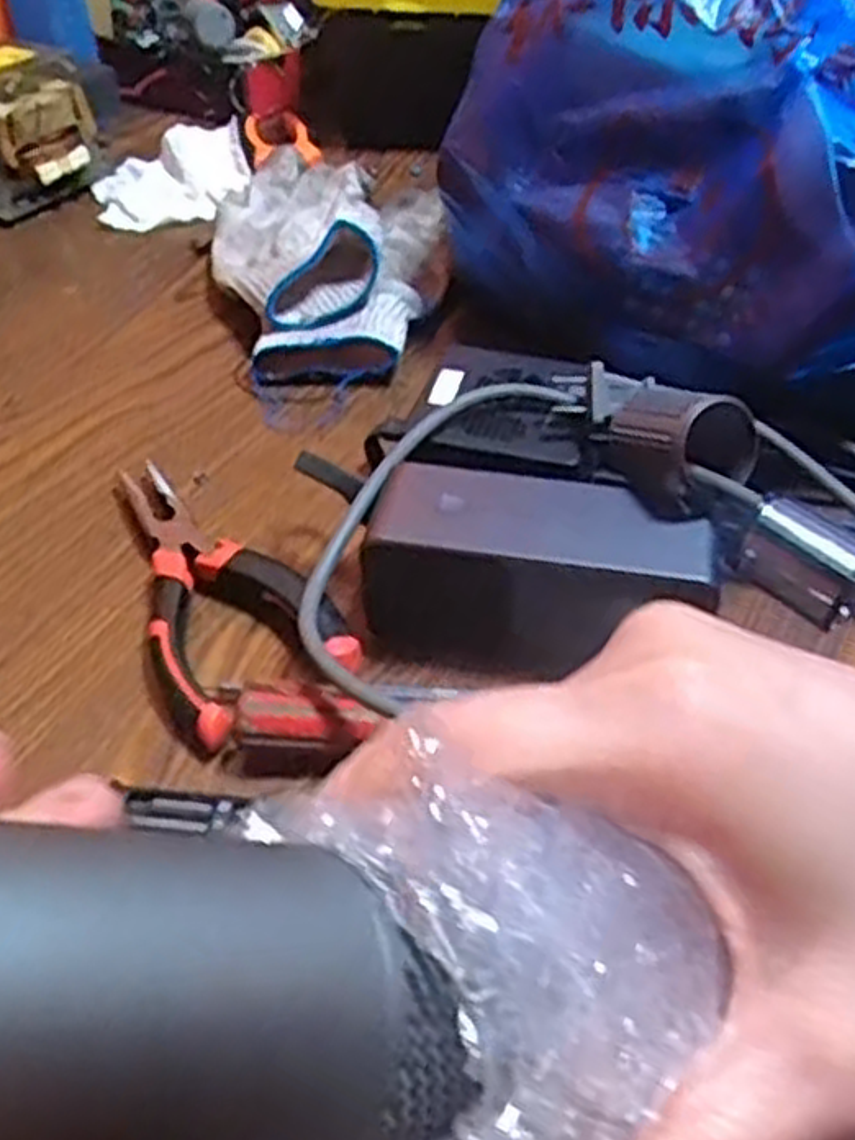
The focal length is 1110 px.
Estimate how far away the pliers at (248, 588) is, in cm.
44.5
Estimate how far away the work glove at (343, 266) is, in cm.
64.3
